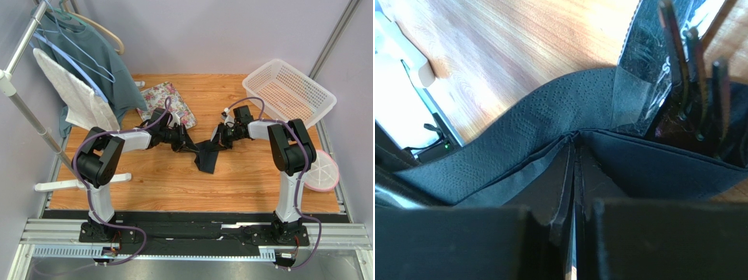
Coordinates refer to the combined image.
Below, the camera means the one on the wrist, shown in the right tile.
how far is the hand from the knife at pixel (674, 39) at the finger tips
around 84 mm
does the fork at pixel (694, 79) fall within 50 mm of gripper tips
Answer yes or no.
no
